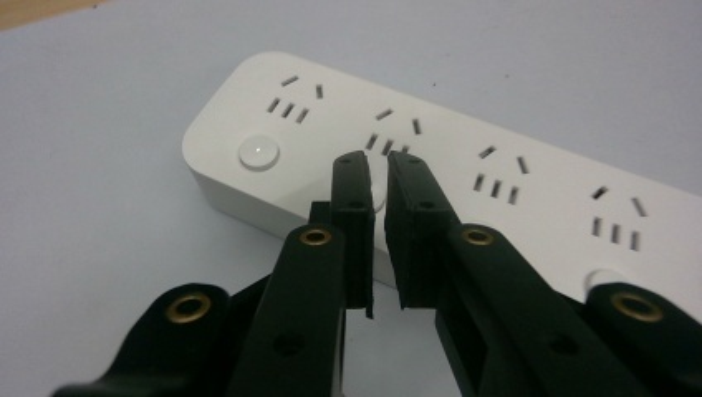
If you stretched a string from the strip near [451, 124] straight to the point at [351, 161], how long would it be in millimetres? Just the number.
60
Which lies at a shorter distance from the camera: the point at [548, 33] or the strip near [451, 124]?
strip near [451, 124]
Could you estimate how far the point at [351, 161] is from the camera in millimetres? Just the number.
102
Say the depth of the point at [442, 255]. Report lengths in millimetres. Just the number.
77
Check which of the point at [219, 70] and the point at [419, 200] is farther from the camera.
point at [219, 70]
